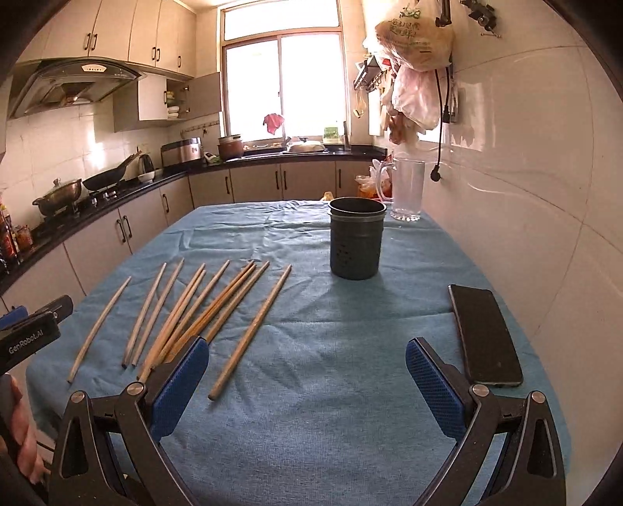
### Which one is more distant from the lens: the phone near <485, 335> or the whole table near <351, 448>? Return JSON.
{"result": "phone"}

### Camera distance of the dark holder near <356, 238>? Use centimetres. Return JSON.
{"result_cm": 30.2}

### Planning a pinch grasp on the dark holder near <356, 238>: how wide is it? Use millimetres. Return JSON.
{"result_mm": 71}

